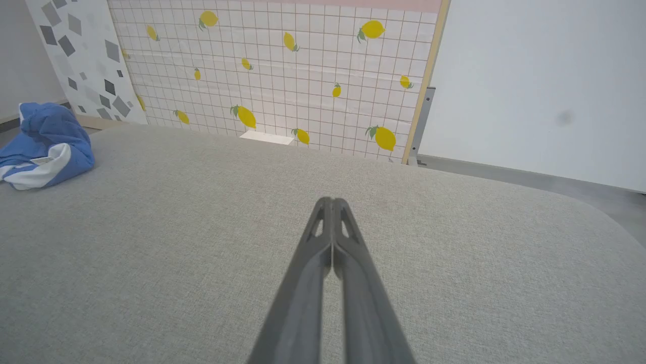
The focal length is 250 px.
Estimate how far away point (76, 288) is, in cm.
24.0
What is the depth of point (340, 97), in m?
0.913
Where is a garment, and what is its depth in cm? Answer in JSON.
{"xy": [45, 146], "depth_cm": 38.1}
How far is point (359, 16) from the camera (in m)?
0.764
